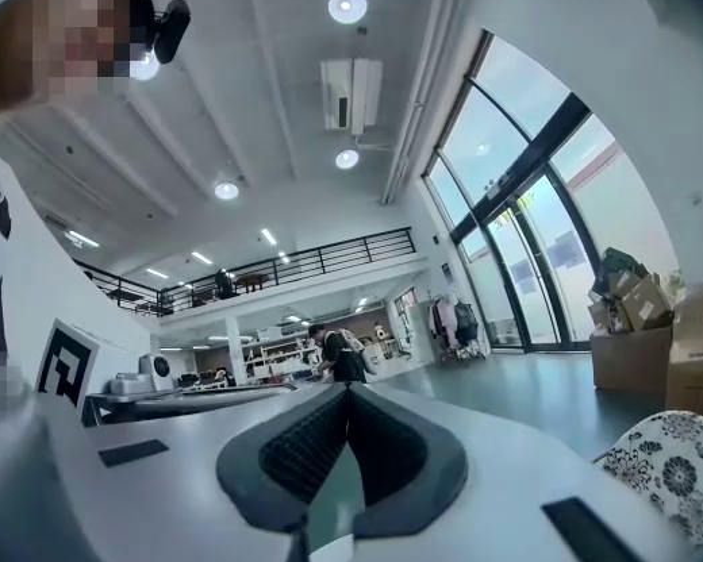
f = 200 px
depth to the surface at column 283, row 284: 4.9 m
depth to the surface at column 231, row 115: 3.4 m
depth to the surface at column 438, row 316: 4.1 m
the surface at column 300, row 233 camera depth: 5.6 m
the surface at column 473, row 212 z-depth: 3.4 m
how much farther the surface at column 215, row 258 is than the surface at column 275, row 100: 3.9 m
